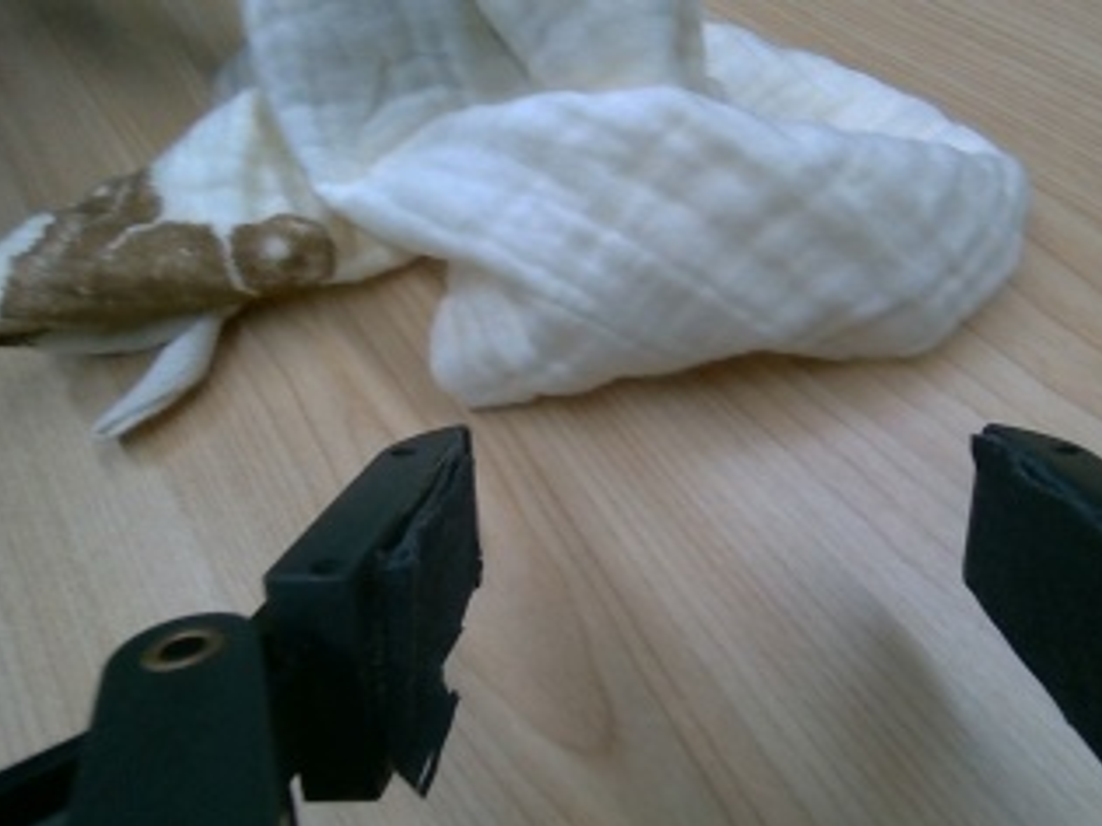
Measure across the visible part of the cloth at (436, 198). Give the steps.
True span: about 20.0 cm
Edge pixels: (20, 229), (1004, 156)
Span in pixels = sqrt((1004 - 20)^2 + (229 - 156)^2) = 987 px
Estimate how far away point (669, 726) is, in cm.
11.4
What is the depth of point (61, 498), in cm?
14.2
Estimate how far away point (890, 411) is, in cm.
13.8
